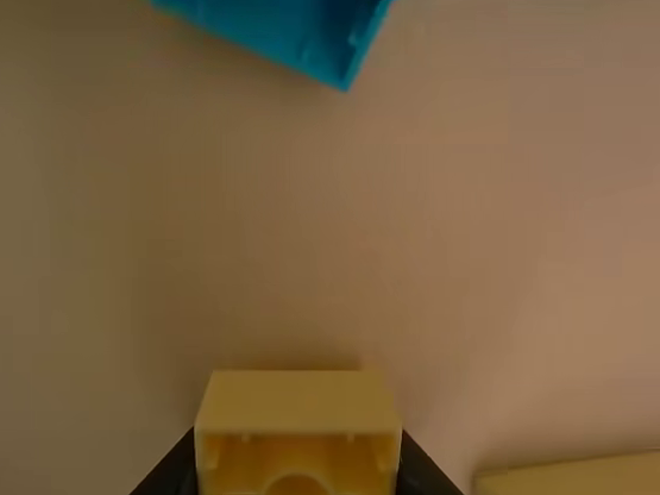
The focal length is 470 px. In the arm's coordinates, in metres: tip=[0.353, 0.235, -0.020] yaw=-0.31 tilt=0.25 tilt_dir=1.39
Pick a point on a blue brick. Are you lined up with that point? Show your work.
Blue brick: at (286, 27)
Where the gripper would land: (292, 450)
Gap right in the picture ≈ 0.000 m
Gap up in the picture ≈ 0.075 m
Picture right, in the arm's axes = (cos(yaw), sin(yaw)) = (cos(-0.31), sin(-0.31)) = (0.952, -0.305)
Picture up, in the arm's axes = (-sin(yaw), cos(yaw)) = (0.305, 0.952)
Move = gap right × picture right + gap up × picture up = 0.000 × (0.952, -0.305) + 0.075 × (0.305, 0.952) = (0.023, 0.071) m
Target = tip + move = (0.353, 0.235) + (0.023, 0.071) = (0.376, 0.306) m
Distance to move = √(0.023² + 0.071²) = 0.075 m
Lined up (within 0.02 m)? 0.075 ≥ 0.02, so no
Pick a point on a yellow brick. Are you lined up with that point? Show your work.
Yellow brick: at (297, 402)
Where the gripper would land: (292, 450)
Gap right in the picture ≈ 0.002 m
Gap up in the picture ≈ 0.016 m
Picture right, in the arm's axes = (cos(yaw), sin(yaw)) = (cos(-0.31), sin(-0.31)) = (0.952, -0.305)
Picture up, in the arm's axes = (-sin(yaw), cos(yaw)) = (0.305, 0.952)
Move = gap right × picture right + gap up × picture up = 0.002 × (0.952, -0.305) + 0.016 × (0.305, 0.952) = (0.007, 0.015) m
Target = tip + move = (0.353, 0.235) + (0.007, 0.015) = (0.360, 0.250) m
Distance to move = √(0.007² + 0.015²) = 0.017 m
Lined up (within 0.02 m)? 0.017 < 0.02, so yes
